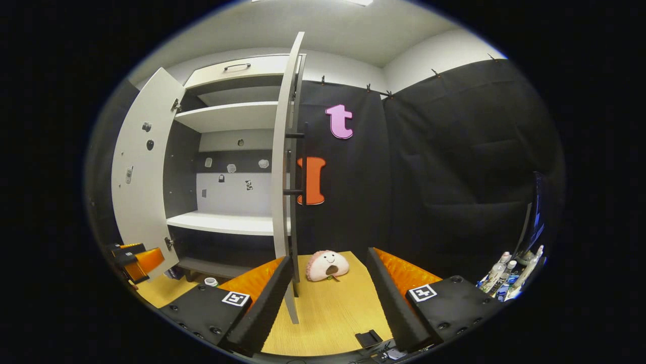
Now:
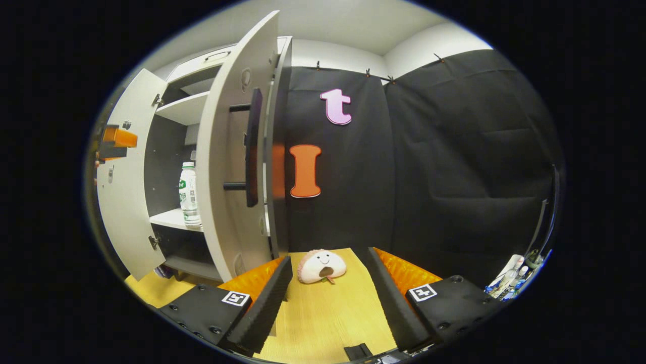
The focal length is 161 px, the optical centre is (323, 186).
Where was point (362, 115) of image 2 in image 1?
[362, 129]
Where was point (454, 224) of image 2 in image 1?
[446, 227]
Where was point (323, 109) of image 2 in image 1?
[328, 124]
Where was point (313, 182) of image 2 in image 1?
[318, 191]
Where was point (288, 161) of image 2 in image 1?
[297, 172]
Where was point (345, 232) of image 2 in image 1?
[347, 235]
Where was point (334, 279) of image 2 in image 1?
[339, 277]
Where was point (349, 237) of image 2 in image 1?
[350, 240]
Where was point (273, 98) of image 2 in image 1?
[295, 117]
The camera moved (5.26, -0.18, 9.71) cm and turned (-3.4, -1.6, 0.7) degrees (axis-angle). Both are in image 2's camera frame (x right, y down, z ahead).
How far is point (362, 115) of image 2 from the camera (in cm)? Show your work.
Match in image 1: (362, 129)
Lens distortion: too large to triangulate
Depth by eye ≈ 93.8 cm
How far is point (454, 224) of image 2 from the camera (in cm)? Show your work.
Match in image 1: (446, 227)
Lens distortion: too large to triangulate
Depth by eye ≈ 63.2 cm
